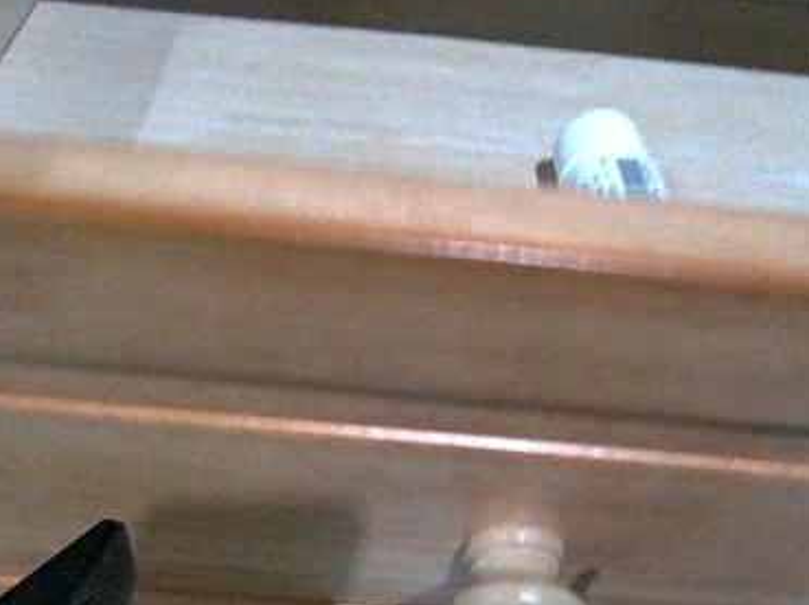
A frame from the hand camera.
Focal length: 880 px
Prompt: If both were the same real size, which would look bigger in the photo: the knob or the bottle @ [608, 156]?
1. the knob
2. the bottle
Response: 1.

Prompt: Suppose a lens blur is added that grows stronger with distance from the camera. Which of the knob or the bottle @ [608, 156] would be more blurred?
1. the knob
2. the bottle
Response: 2.

